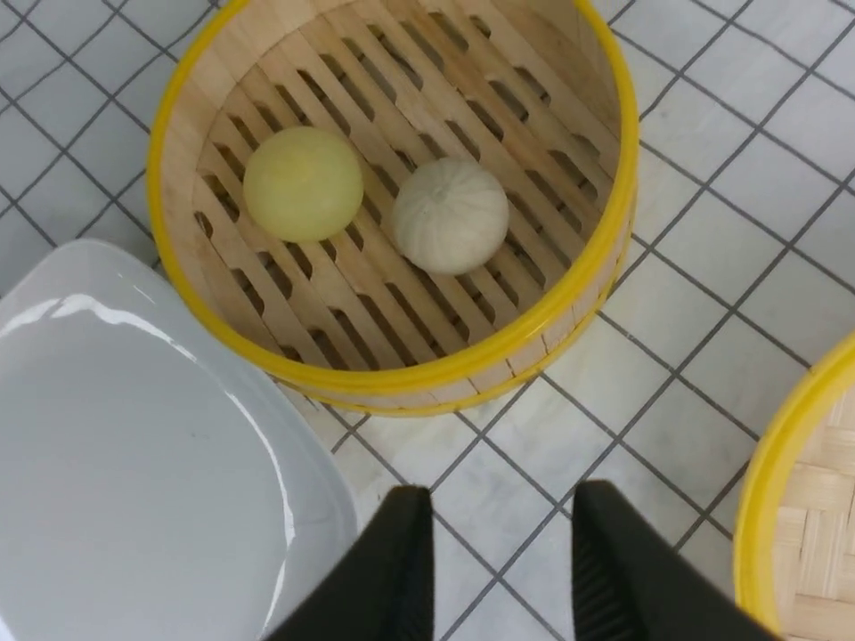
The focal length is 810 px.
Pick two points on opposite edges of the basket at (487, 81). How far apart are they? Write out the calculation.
Real span ≈ 21.5 cm
Edge pixels: (150, 206), (633, 206)
Span in pixels = 633 − 150 = 483 px
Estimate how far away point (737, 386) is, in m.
0.367
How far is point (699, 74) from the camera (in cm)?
41.8
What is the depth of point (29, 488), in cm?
40.4
